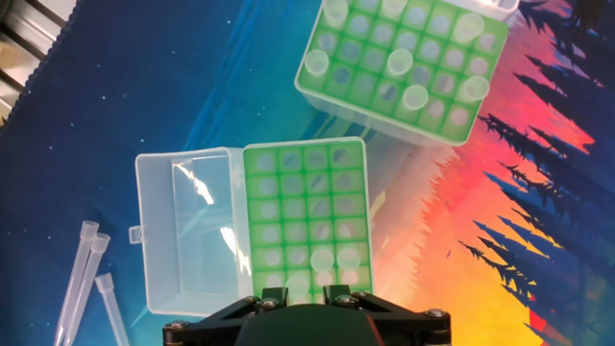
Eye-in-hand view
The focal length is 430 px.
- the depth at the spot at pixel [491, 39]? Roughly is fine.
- roughly 29 cm
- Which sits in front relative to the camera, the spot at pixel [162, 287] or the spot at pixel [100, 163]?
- the spot at pixel [162, 287]
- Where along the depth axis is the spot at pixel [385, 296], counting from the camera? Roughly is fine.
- roughly 43 cm
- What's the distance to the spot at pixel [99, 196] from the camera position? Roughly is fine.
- roughly 45 cm
